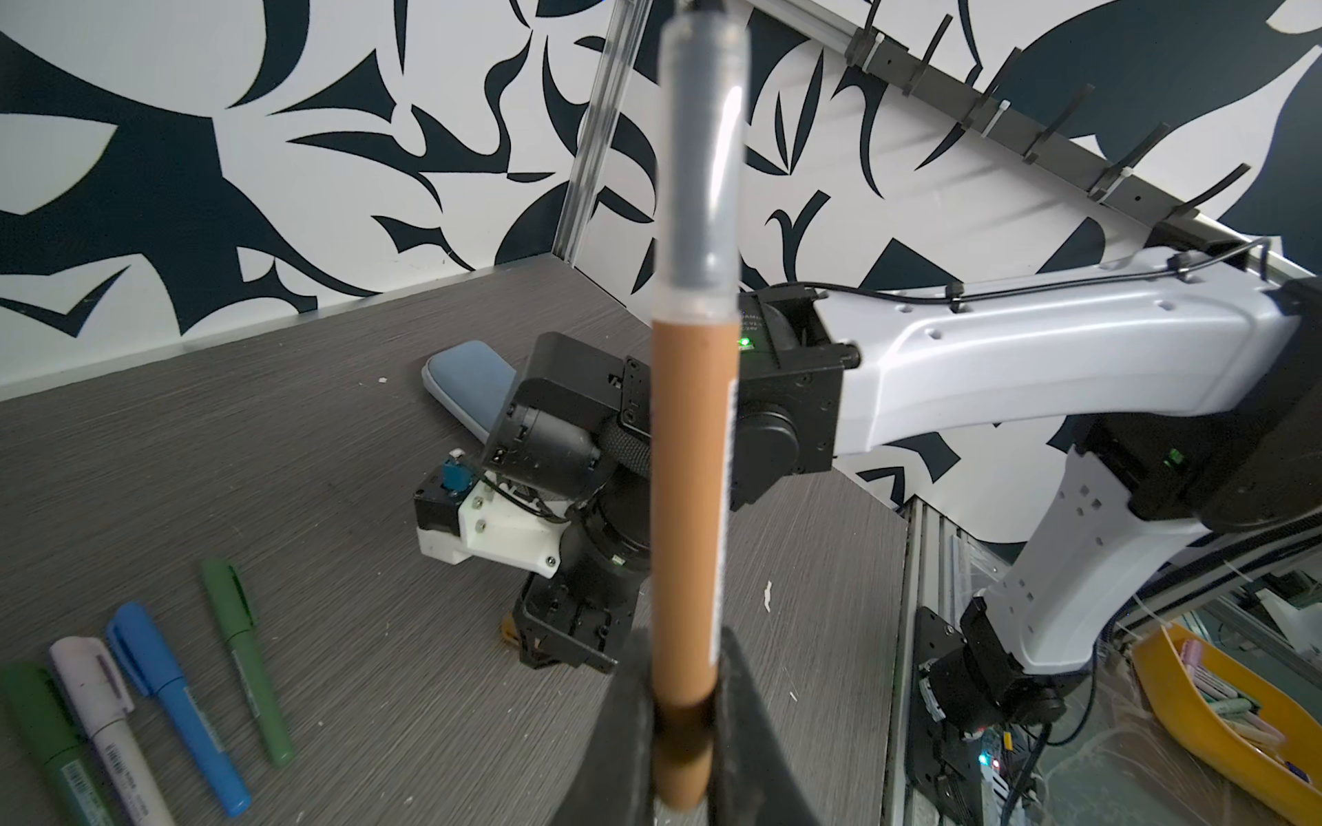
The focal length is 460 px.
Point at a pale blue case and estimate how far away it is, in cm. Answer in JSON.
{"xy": [465, 379], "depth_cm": 47.8}
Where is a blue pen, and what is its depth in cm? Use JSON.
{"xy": [171, 707], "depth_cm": 25.9}
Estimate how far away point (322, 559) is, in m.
0.347
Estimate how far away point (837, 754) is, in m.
0.404
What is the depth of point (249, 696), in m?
0.275
